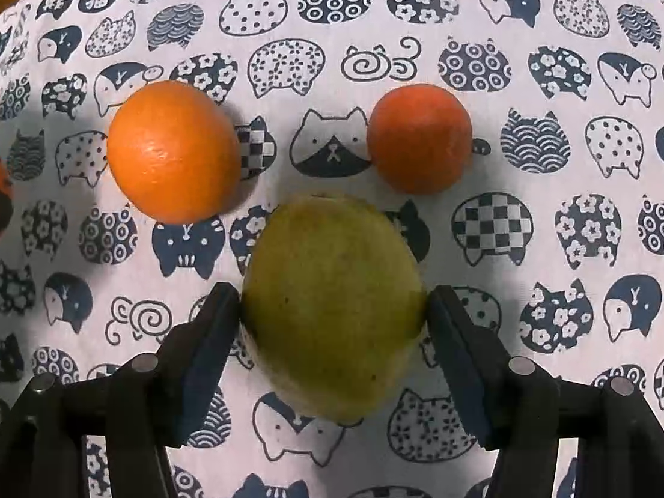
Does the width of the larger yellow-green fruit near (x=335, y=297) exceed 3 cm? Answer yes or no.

Yes.

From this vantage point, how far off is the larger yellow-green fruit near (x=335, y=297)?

9.5 cm.

